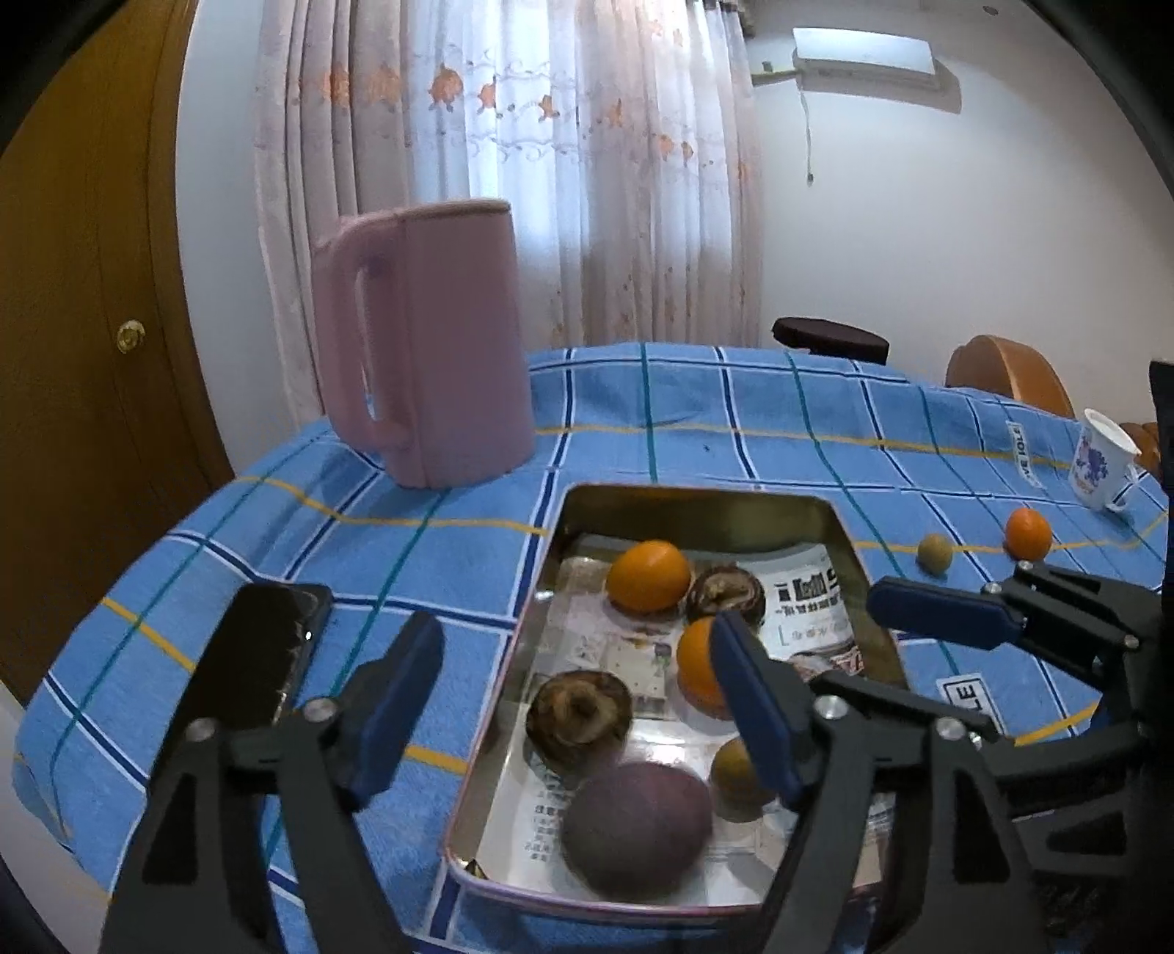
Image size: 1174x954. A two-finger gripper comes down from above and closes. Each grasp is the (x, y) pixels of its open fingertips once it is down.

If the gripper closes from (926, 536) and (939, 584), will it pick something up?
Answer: Yes

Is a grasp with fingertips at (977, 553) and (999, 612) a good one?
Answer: No

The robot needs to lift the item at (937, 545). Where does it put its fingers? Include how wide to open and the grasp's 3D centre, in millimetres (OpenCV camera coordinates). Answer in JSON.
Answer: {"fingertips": [[897, 539], [967, 578]], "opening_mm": 60, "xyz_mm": [235, 37, 224]}

